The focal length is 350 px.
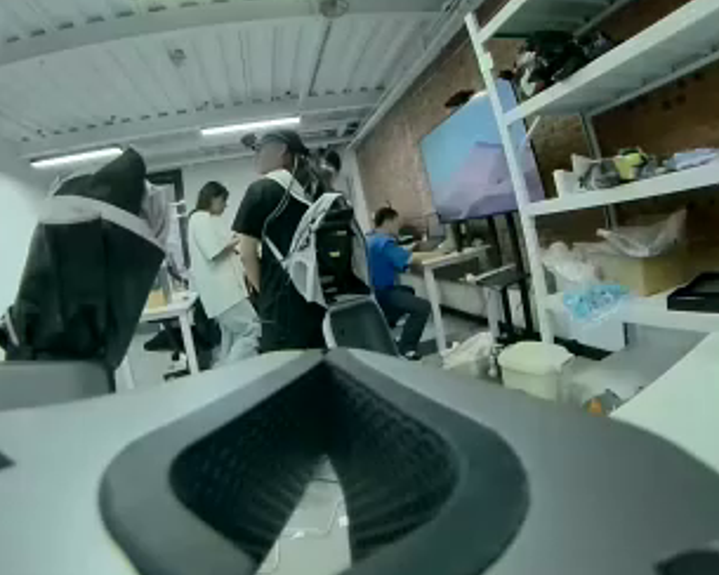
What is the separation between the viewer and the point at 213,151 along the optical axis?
4.76m

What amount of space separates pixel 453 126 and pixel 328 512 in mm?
2248

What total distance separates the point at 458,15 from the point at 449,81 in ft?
2.14

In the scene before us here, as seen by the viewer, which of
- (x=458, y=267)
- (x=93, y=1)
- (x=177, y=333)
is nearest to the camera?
(x=93, y=1)

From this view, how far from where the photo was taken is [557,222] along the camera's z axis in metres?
2.13

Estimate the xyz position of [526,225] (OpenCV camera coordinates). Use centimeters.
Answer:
(76.5, -25.4, 154.6)

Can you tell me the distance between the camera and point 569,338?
7.335 feet

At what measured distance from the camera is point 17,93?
2.22 meters

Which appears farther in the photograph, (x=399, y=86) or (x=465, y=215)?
(x=399, y=86)

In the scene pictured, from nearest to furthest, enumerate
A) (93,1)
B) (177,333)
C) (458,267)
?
1. (93,1)
2. (177,333)
3. (458,267)

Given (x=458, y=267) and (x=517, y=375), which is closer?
(x=517, y=375)

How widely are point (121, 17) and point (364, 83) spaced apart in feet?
9.86

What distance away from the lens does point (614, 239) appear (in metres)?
1.15

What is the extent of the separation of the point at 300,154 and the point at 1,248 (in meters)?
4.40

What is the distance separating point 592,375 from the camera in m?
1.59

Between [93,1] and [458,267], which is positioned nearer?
[93,1]

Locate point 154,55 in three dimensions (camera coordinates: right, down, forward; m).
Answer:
(-1.830, -1.951, 2.372)

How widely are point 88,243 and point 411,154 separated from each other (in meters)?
3.99

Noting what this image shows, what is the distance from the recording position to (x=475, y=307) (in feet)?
10.88

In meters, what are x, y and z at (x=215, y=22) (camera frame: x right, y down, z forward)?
(-1.028, -1.829, 1.921)

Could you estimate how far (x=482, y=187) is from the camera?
2082 mm

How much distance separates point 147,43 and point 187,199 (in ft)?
9.83

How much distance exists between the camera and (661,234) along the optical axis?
1074mm
